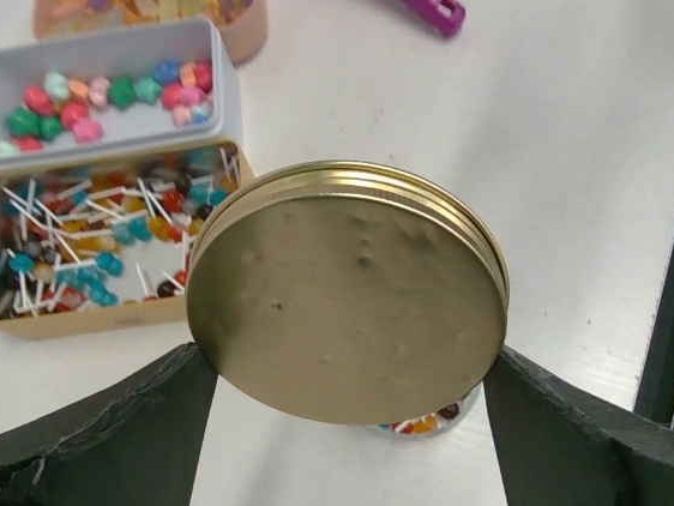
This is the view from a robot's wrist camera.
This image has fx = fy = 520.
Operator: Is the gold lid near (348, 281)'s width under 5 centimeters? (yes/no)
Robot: no
